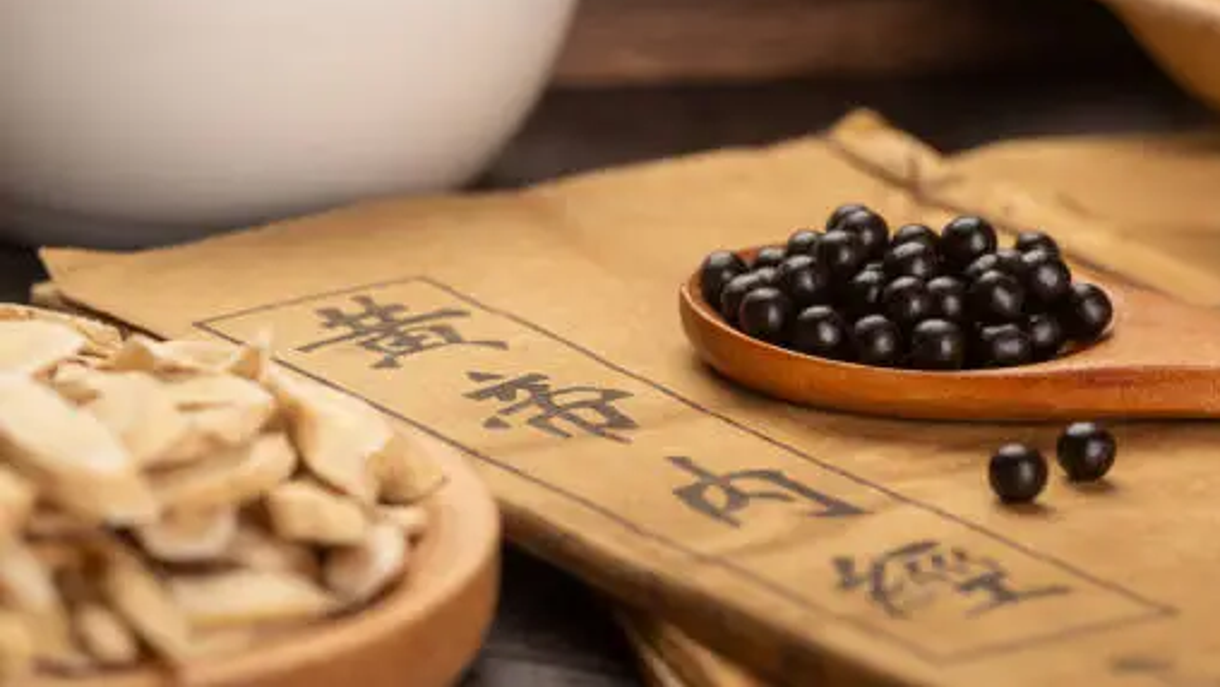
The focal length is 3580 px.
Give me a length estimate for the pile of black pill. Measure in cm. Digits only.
5.2
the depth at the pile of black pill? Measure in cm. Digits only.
45.0
